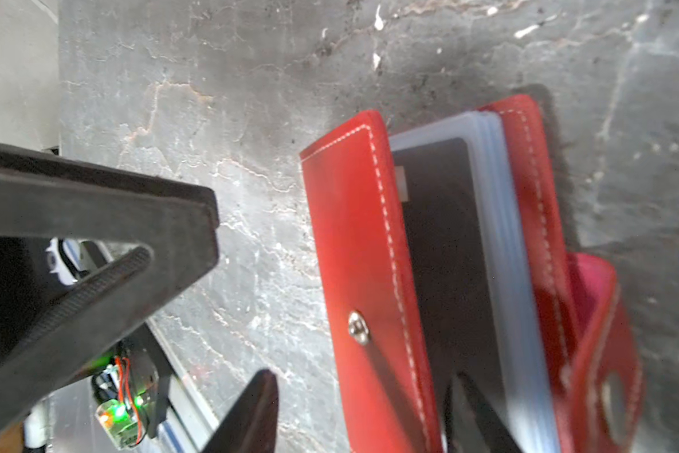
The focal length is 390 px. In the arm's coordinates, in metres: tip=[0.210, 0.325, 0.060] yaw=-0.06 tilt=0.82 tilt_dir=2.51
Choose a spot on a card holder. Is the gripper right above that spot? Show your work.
Card holder: pixel (593, 367)
Where the gripper would land: (377, 377)
Offset right in the picture ~ 0.044 m
Offset up in the picture ~ 0.008 m
Picture right, in the arm's axes = (cos(yaw), sin(yaw)) = (cos(-0.06), sin(-0.06)) = (0.998, -0.060)
Picture up, in the arm's axes = (-sin(yaw), cos(yaw)) = (0.060, 0.998)
Move = offset right * picture right + offset up * picture up = 0.044 * (0.998, -0.060) + 0.008 * (0.060, 0.998) = (0.044, 0.005) m
Goal = tip + move = (0.210, 0.325) + (0.044, 0.005) = (0.254, 0.330) m
Length of the move = sqrt(0.044**2 + 0.005**2) = 0.044 m
Lined up (within 0.02 m)? 0.044 >= 0.02, so no
